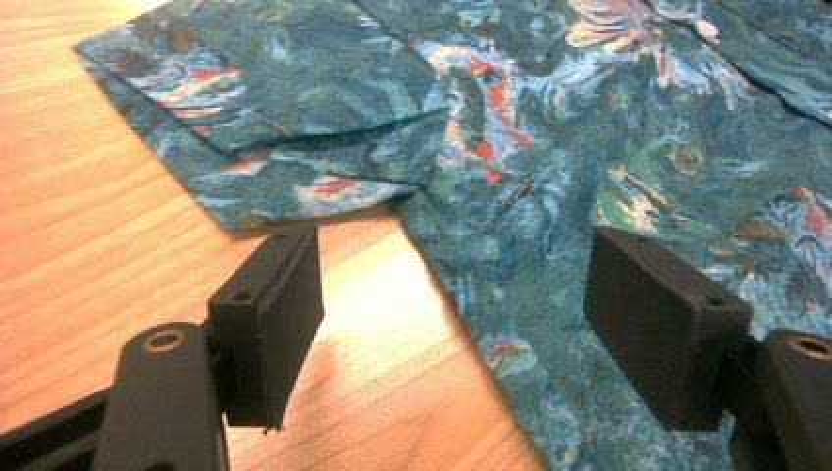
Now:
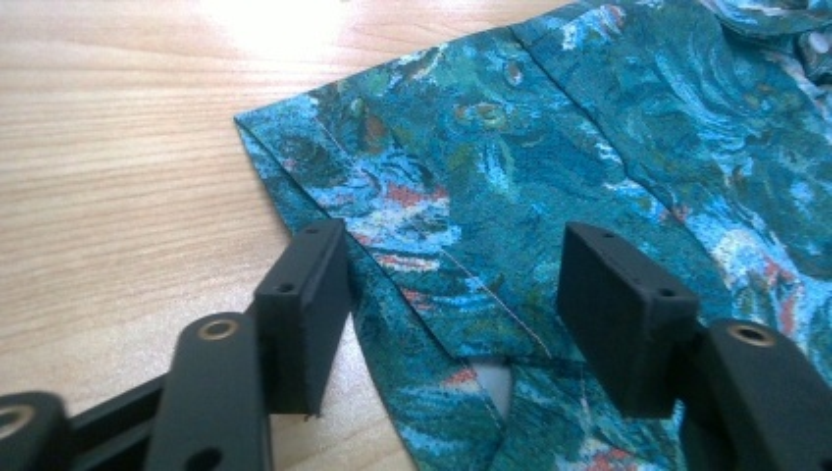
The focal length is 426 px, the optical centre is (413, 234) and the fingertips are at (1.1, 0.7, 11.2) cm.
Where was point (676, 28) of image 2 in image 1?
out of view
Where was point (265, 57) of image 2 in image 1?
[122, 7]
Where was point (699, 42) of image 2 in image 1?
out of view
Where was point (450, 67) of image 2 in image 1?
out of view
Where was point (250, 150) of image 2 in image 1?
[86, 65]
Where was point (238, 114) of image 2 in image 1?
[75, 43]
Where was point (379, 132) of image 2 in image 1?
[187, 40]
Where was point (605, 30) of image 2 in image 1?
out of view
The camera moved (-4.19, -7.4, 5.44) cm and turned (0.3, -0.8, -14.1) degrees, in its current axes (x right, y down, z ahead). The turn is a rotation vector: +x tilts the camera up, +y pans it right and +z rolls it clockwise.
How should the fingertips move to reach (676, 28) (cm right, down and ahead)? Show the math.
Match in image 1: out of view, so can't triangulate
Depth by eye ≈ 18.1 cm
Right of the camera ≈ 11.3 cm
Down from the camera ≈ -8.9 cm
From the fingertips = (right, down, depth) - fingertips = (11.3, -8.9, 18.1) - (1.1, 0.7, 11.2) = (10.2, -9.6, 6.9) cm
Would closing now pinch that exact spot? no
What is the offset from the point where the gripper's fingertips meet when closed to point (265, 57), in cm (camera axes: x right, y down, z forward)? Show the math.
Match in image 1: (122, 7)
Lens distortion: small
Corrected for the turn = (122, 7) rotated by (-0.3, 0.8, 14.1) degrees = (194, -51)
Disparity in y = -51 - 57 = -108 px
Pixels from centre = -51 - 234 = -285 px
Depth = (focal length · move down - pixels from centre · move ahead) / disparity = (426 · (-7.4) - (-285) · 5.44) / (-108) = (-3152.4 - (-1550.4)) / (-108) = -1602 / (-108) = 14.8 cm
Right of the camera = (x - centre x) · depth / focal length = (265 - 413) · 14.8 / 426 = -5.1 cm
Down from the camera = (y - centre y) · depth / focal length = (57 - 234) · 14.8 / 426 = -6.1 cm
From the fingertips = (right, down, depth) - fingertips = (-5.1, -6.1, 14.8) - (1.1, 0.7, 11.2) = (-6.2, -6.8, 3.6) cm
Would closing now pinch that exact spot? no
